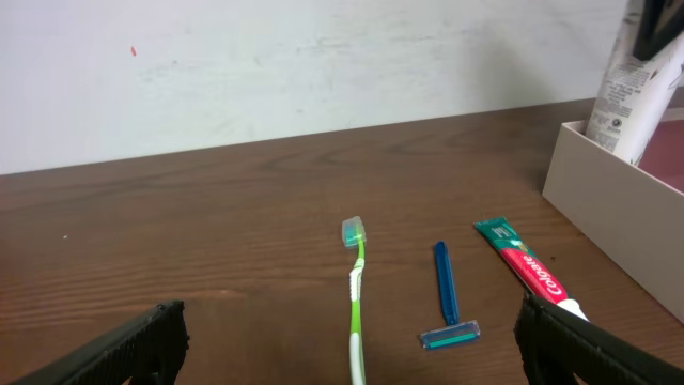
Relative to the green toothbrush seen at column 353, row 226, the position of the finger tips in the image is lower.
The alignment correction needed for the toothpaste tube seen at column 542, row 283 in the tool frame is 16.1 cm right and 11.6 cm down.
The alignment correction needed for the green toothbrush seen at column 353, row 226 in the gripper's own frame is 0.9 cm right and 12.4 cm down.
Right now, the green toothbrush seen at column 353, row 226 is 27.8 cm from the gripper tips.
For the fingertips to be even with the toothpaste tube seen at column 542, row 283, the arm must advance 14.8 cm.
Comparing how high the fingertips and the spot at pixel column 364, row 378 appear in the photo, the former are higher.
